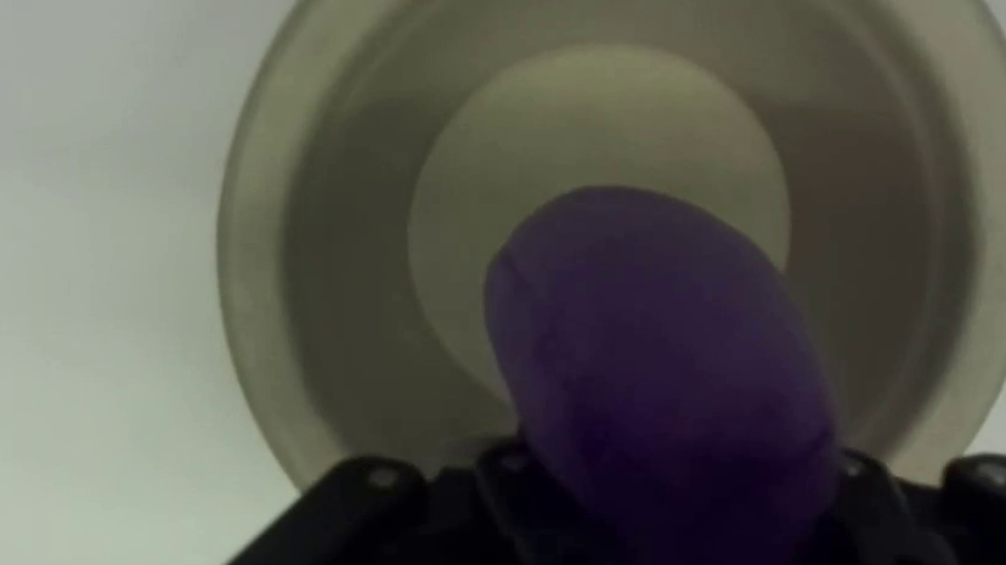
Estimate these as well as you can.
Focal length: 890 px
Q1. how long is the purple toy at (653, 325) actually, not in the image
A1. about 6.6 cm

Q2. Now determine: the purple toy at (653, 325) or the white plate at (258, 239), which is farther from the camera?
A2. the white plate

